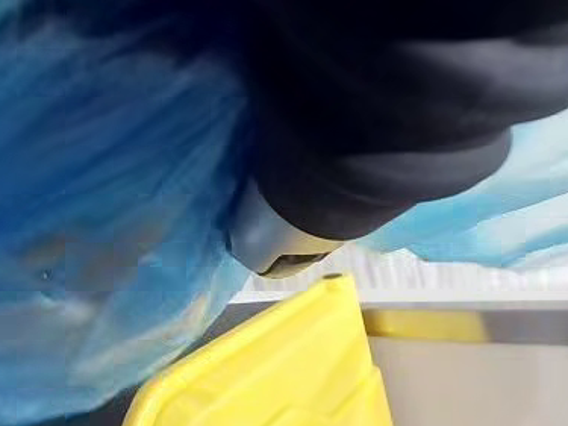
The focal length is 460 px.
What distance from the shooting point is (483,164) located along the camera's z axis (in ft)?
0.25

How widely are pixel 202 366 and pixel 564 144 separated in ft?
0.81

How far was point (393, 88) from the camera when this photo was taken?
0.196 feet

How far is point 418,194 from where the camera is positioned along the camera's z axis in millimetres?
75

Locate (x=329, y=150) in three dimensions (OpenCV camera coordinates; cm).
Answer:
(0.7, -1.0, 7.0)

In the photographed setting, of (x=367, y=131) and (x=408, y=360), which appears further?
(x=408, y=360)

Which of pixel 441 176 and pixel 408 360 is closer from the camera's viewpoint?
pixel 441 176

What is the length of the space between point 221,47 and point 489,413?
1.740 ft

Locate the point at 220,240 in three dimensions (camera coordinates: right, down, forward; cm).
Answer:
(-1.3, 0.5, 9.2)

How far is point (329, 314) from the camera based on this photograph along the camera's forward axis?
0.42 meters

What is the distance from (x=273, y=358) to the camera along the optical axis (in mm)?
350

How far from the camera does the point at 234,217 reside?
0.09m

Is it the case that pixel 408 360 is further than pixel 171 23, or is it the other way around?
pixel 408 360

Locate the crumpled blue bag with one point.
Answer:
[2, 216]

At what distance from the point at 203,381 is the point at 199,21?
0.27 metres

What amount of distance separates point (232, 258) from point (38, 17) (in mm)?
56

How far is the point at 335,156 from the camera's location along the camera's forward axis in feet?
0.23

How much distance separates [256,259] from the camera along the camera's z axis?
9.9cm
